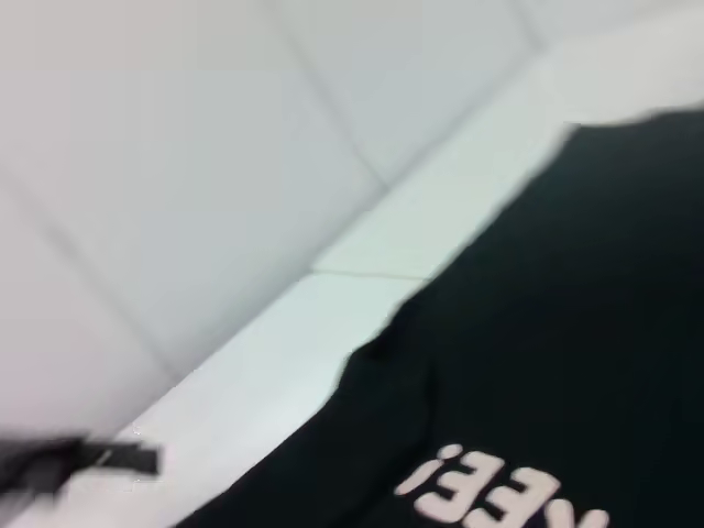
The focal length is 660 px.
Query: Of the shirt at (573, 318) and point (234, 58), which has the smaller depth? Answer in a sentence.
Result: Looking at the shirt at (573, 318) and point (234, 58), what sits nearer the lens is the shirt at (573, 318).
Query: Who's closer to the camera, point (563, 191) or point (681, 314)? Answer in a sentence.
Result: Weighing point (563, 191) against point (681, 314) for camera distance, the nearer is point (681, 314).
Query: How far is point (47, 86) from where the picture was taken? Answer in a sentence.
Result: In camera coordinates, point (47, 86) has a depth of 29.5 inches.
